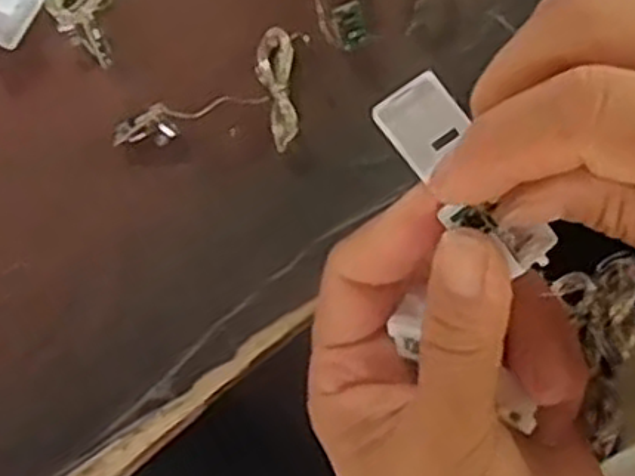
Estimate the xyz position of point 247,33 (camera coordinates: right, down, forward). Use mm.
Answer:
(-28, -83, 363)

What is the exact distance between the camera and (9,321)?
360 mm

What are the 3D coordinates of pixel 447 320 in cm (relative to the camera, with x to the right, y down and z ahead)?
(3.2, 2.0, 22.5)

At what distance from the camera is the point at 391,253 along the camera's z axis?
241 mm

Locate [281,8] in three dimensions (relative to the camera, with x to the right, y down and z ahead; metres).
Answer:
(-0.014, -0.093, 0.362)

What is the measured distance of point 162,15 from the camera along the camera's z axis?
0.369 m

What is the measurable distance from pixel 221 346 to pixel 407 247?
0.129 meters

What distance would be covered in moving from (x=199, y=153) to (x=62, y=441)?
116 mm

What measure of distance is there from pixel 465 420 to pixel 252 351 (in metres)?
0.135

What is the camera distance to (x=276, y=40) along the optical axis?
35.3 cm

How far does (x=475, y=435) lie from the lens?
0.740ft

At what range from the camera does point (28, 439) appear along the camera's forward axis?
0.357 meters

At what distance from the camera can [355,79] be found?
357 millimetres

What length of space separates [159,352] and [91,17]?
5.33 inches

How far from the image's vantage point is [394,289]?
9.85 inches

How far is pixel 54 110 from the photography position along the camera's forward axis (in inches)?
14.47
